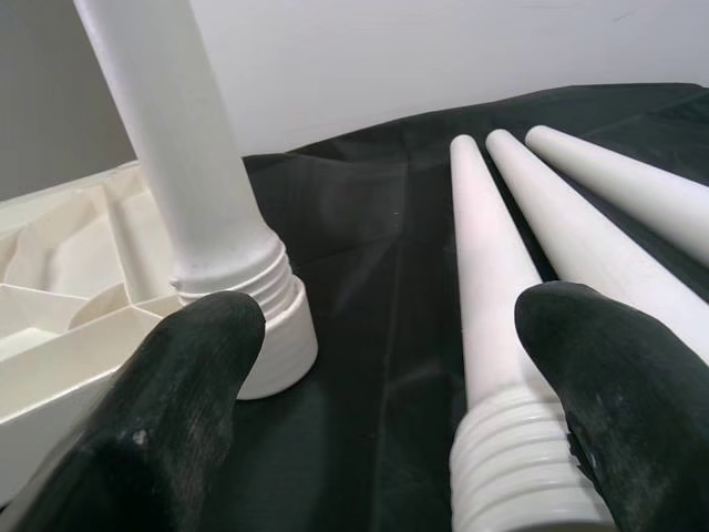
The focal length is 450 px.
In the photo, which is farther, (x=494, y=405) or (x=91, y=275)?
(x=91, y=275)

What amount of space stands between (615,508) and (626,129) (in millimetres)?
444

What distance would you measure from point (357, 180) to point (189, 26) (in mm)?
269

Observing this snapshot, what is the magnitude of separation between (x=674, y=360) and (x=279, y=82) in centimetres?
58.2

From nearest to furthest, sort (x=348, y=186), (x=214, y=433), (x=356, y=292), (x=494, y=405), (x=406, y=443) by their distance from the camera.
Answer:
(x=214, y=433) → (x=494, y=405) → (x=406, y=443) → (x=356, y=292) → (x=348, y=186)

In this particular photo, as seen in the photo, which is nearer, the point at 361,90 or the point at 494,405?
the point at 494,405

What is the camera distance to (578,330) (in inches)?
3.08

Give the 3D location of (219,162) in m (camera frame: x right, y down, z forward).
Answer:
(-0.052, -0.038, 0.174)

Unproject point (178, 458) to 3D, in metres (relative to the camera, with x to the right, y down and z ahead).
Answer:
(-0.024, 0.028, 0.062)

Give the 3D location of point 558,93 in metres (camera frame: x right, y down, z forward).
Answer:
(0.234, -0.190, 0.513)

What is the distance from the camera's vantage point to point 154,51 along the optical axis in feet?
0.500

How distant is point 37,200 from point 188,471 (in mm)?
572

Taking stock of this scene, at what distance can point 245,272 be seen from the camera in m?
0.182

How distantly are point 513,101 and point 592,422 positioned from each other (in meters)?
0.511

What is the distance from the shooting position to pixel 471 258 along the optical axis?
0.673 ft

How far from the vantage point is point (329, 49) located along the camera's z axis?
0.548 meters

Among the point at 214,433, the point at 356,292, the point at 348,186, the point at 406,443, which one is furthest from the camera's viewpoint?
the point at 348,186

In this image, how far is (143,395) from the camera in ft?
0.200

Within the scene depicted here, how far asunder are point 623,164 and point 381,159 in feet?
0.786

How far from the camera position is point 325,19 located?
1.751 ft

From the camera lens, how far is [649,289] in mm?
154

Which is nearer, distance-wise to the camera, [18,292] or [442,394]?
[442,394]

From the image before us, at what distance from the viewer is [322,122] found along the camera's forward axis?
1.925 feet
